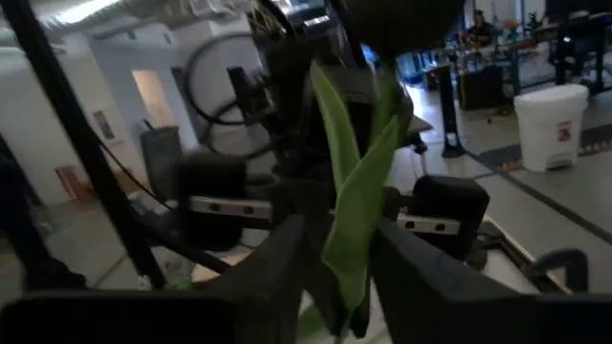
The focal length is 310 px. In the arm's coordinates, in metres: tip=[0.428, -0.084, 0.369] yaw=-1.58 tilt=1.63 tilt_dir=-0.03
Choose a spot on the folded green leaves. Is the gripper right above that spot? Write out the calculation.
Folded green leaves: pixel (353, 238)
Spot straight below the gripper: (353, 285)
Error right in the image: about 0.003 m
Error up in the image: about -0.010 m, after correcting for the viewing angle (in raw pixels, the point is above the landing spot)
Image right, in the arm's axes = (cos(yaw), sin(yaw)) = (cos(-1.58), sin(-1.58)) = (-0.009, -1.000)
Image up, in the arm's axes = (-sin(yaw), cos(yaw)) = (1.000, -0.009)
Move = error right * image right + error up * image up = 0.003 * (-0.009, -1.000) + (-0.010) * (1.000, -0.009) = (-0.010, -0.003) m
Goal = tip + move = (0.428, -0.084) + (-0.010, -0.003) = (0.418, -0.087) m
Distance to move = sqrt((-0.010)^2 + (-0.003)^2) = 0.010 m
Lined up (within 0.02 m)? 0.010 < 0.02, so yes
